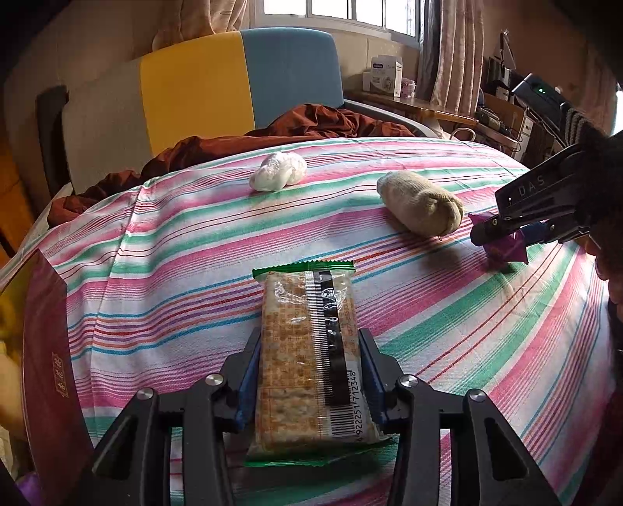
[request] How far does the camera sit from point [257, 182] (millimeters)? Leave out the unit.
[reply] 217
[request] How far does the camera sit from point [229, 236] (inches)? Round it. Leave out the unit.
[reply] 7
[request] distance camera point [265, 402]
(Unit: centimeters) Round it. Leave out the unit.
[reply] 8
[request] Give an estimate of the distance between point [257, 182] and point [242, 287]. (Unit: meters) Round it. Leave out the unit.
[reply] 0.12
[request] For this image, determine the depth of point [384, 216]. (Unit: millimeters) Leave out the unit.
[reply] 205
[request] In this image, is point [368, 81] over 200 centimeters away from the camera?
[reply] No.
